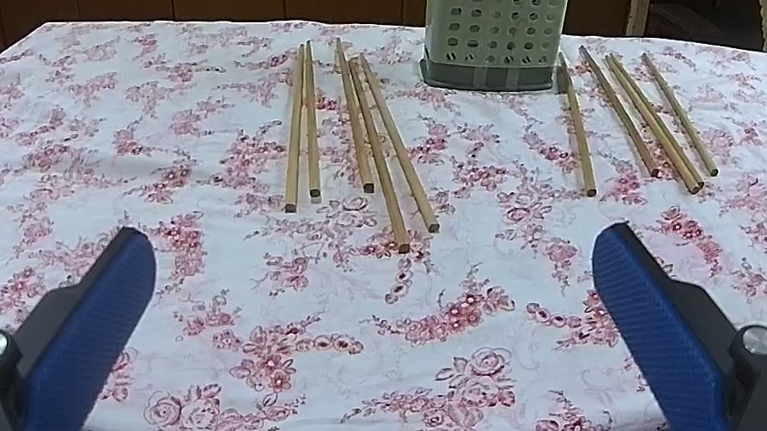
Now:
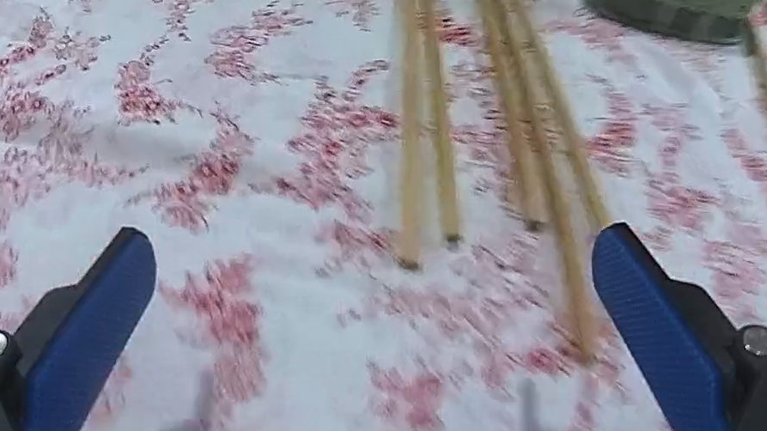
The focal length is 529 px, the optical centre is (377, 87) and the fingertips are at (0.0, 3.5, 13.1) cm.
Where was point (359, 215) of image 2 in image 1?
[261, 190]
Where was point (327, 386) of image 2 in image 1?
[240, 266]
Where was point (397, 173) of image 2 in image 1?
[284, 171]
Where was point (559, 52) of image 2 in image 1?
[398, 108]
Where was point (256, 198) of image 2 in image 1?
[200, 187]
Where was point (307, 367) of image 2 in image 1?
[229, 258]
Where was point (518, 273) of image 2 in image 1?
[357, 212]
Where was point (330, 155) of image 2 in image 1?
[244, 165]
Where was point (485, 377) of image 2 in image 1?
[335, 259]
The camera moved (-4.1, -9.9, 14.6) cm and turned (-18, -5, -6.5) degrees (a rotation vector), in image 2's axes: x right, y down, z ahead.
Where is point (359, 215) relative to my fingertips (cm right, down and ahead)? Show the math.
Match in image 1: (261, 190)
Lens distortion: small
Corrected for the turn = (261, 190) rotated by (18, 5, 6.5) degrees = (308, 11)
Shift in y = 11 - 215 = -204 px
Pixels from centre = 11 - 87 = -76 px
Depth = (focal length * move down - pixels from centre * move ahead) / shift = (529 * (-9.9) - (-76) * 14.6) / (-204) = (-5237.1 - (-1109.6)) / (-204) = -4127.5 / (-204) = 20.2 cm
Right of the camera = (x - centre x) * depth / focal length = (359 - 377) * 20.2 / 529 = -0.7 cm
Down from the camera = (y - centre y) * depth / focal length = (215 - 87) * 20.2 / 529 = 4.9 cm
From the fingertips = (right, down, depth) - fingertips = (-0.7, 4.9, 20.2) - (0.0, 3.5, 13.1) = (-0.7, 1.4, 7.1) cm
Would the fingertips close on that exact spot? no
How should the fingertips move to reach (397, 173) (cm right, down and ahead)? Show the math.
Match in image 1: (284, 171)
Lens distortion: small
Corrected for the turn = (284, 171) rotated by (18, 5, 6.5) degrees = (332, -5)
Shift in y = -5 - 173 = -178 px
Pixels from centre = -5 - 87 = -92 px
Depth = (focal length * move down - pixels from centre * move ahead) / shift = (529 * (-9.9) - (-92) * 14.6) / (-178) = (-5237.1 - (-1343.2)) / (-178) = -3893.9 / (-178) = 21.9 cm
Right of the camera = (x - centre x) * depth / focal length = (397 - 377) * 21.9 / 529 = 0.8 cm
Down from the camera = (y - centre y) * depth / focal length = (173 - 87) * 21.9 / 529 = 3.6 cm
From the fingertips = (right, down, depth) - fingertips = (0.8, 3.6, 21.9) - (0.0, 3.5, 13.1) = (0.8, 0.1, 8.8) cm
Would the fingertips close on that exact spot? no
